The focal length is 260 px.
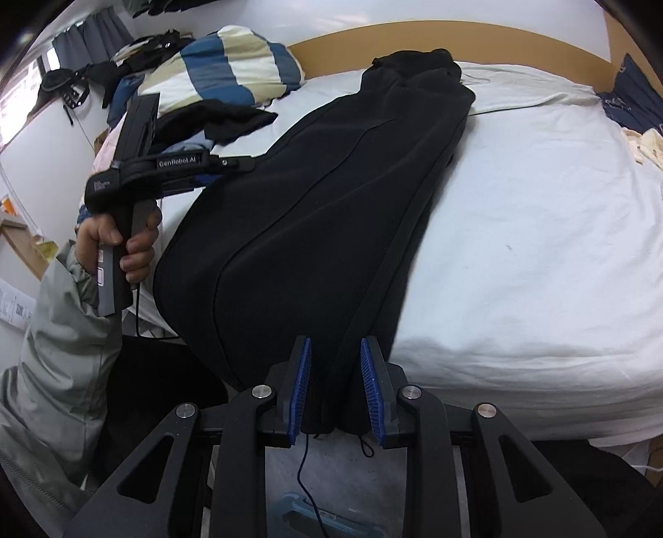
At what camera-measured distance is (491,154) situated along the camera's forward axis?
23.8cm

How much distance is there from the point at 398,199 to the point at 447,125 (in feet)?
0.455

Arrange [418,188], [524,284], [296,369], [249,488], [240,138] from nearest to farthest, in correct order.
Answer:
[249,488], [296,369], [524,284], [418,188], [240,138]

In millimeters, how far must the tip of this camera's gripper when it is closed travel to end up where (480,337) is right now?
84

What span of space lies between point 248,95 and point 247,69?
153 mm

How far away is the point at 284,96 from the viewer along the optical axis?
0.766m

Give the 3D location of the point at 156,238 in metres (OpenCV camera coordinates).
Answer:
(-0.180, -0.041, 0.209)

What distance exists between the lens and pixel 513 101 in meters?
0.346

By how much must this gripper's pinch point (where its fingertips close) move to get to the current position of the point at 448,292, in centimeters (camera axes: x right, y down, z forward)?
(7.2, -2.8, 2.5)

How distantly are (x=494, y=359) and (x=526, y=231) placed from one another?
113 mm

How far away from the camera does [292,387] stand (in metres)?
0.076

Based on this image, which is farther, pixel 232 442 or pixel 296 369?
pixel 296 369

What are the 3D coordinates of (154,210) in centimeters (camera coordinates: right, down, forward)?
(-18.1, -6.9, 20.2)

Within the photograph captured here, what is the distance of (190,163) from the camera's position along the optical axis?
17.9 centimetres

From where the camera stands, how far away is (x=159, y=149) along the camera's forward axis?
1.452 ft

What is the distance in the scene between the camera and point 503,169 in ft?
0.713

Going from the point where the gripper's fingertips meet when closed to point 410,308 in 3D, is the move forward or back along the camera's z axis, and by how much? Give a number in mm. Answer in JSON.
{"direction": "forward", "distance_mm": 28}

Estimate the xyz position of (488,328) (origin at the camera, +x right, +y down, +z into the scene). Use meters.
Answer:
(0.091, 0.029, 0.131)

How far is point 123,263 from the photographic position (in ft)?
0.581

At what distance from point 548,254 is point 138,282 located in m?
0.365

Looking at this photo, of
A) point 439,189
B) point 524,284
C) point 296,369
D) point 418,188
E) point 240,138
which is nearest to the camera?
point 296,369

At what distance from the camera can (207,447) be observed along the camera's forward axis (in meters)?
0.056

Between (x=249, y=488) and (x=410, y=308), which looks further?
(x=410, y=308)

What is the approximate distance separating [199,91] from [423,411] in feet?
3.066

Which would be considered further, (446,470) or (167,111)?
(167,111)

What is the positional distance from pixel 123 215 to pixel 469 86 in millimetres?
726

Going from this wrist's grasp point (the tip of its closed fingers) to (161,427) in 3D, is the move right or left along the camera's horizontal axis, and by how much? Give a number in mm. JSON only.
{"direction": "left", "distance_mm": 50}
